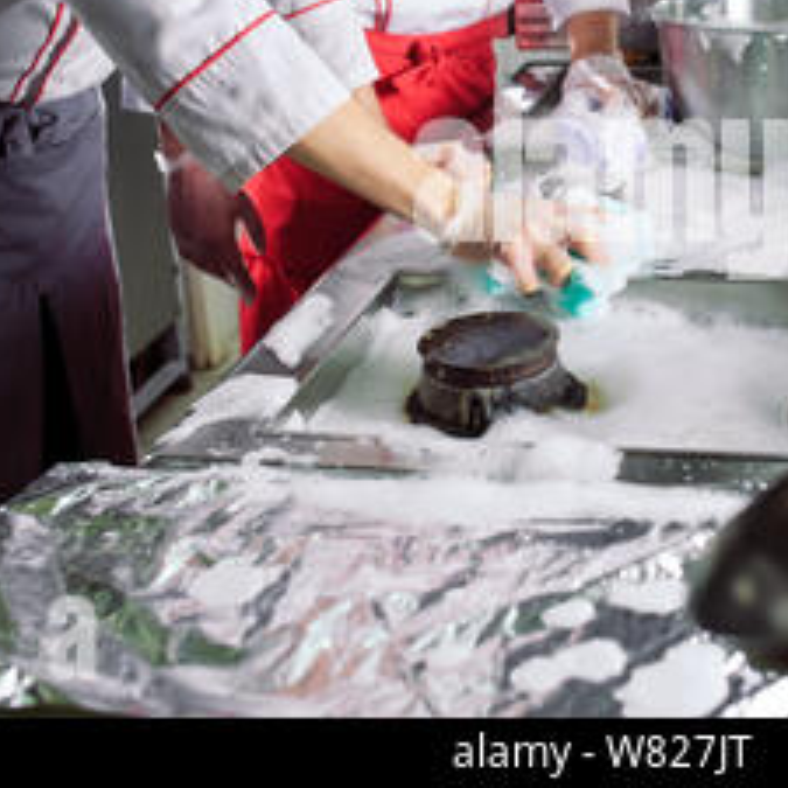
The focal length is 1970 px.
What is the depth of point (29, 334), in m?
2.530
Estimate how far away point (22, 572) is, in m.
1.677
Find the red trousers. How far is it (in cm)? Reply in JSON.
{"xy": [337, 211], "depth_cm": 262.2}
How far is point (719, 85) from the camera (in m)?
2.582
